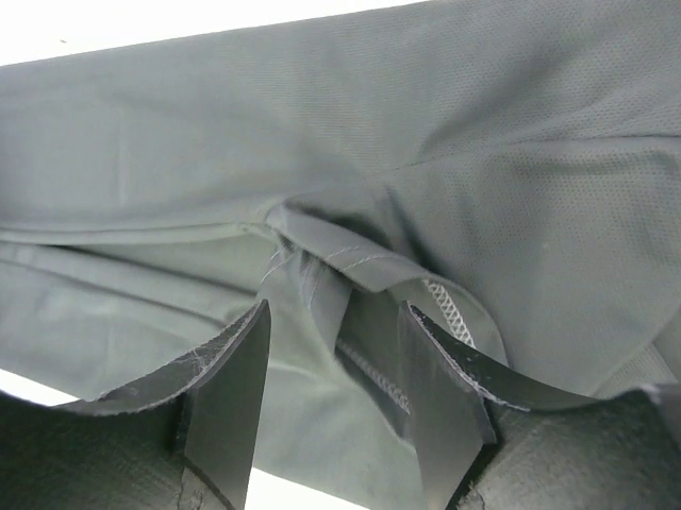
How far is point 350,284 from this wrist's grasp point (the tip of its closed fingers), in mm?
36

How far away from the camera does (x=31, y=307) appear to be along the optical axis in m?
0.293

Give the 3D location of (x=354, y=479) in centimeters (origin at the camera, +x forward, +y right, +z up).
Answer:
(20.7, 0.8, -11.2)

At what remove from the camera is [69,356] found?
11.12 inches

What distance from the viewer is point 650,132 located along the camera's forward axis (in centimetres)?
14.6

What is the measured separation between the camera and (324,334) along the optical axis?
0.176 m

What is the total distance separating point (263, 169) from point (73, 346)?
19.2 cm

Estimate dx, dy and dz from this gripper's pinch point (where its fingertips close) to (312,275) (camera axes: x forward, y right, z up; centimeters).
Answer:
(3.1, -0.9, 1.2)

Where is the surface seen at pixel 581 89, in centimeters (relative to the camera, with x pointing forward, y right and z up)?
(15.3, 9.1, 6.2)

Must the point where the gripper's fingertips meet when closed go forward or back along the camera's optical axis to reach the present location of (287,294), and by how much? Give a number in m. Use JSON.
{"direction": "forward", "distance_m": 0.043}

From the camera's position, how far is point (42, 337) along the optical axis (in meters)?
0.293

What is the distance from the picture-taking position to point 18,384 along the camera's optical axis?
31.3cm

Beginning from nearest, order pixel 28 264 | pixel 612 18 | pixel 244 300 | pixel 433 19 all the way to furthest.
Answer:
pixel 612 18
pixel 433 19
pixel 244 300
pixel 28 264

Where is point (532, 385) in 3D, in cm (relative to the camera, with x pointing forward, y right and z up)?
(7.9, 3.7, -2.5)

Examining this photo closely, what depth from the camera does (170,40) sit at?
222 mm

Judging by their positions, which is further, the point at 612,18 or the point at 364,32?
the point at 364,32

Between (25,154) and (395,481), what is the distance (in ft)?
1.021

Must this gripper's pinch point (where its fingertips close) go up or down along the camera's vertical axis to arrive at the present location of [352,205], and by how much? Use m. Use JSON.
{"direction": "up", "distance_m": 0.044}

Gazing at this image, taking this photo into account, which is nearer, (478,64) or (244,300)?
(478,64)

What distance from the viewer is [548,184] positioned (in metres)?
0.161

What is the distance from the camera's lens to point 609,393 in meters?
0.159

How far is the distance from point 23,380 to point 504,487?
36.6 cm

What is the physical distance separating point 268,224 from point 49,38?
0.693 feet

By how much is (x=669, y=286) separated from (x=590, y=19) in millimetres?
100

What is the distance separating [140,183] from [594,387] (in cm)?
24.6

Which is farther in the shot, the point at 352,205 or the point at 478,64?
the point at 352,205

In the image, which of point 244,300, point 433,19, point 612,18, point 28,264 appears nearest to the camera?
point 612,18
